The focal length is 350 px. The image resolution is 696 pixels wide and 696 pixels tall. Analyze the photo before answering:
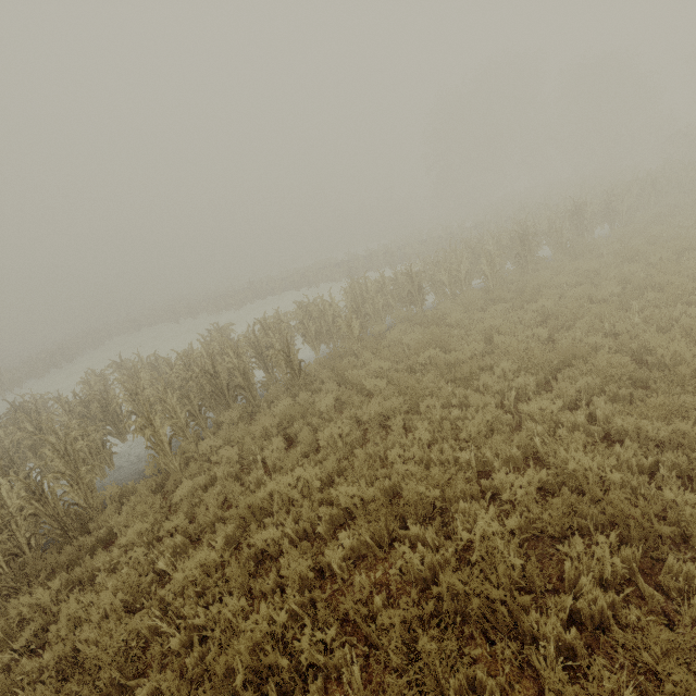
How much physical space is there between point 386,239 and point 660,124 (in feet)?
100

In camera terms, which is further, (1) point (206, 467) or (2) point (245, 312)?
(2) point (245, 312)

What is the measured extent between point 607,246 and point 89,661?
16482mm

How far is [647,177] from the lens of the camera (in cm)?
1614

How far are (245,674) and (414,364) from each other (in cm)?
634

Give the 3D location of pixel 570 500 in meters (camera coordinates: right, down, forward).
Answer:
(2.38, 1.64, 3.73)

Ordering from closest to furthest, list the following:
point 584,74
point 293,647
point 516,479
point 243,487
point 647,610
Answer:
point 647,610, point 293,647, point 516,479, point 243,487, point 584,74

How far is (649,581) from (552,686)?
1.73 metres

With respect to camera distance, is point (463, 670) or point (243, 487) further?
point (243, 487)

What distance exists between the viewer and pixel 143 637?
408 cm

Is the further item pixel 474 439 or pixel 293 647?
pixel 474 439

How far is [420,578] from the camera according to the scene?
3791 millimetres

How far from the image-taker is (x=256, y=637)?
3.23 meters

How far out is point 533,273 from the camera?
40.1 feet

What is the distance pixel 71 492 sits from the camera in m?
6.38

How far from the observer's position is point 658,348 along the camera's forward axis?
548 cm

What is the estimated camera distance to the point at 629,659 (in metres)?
2.82

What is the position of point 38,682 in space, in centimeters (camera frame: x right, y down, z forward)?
(-354, 382, 398)

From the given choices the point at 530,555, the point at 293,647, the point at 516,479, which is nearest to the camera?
the point at 293,647

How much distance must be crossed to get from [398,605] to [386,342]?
277 inches

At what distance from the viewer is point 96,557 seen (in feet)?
17.9

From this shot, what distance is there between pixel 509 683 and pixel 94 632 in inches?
181
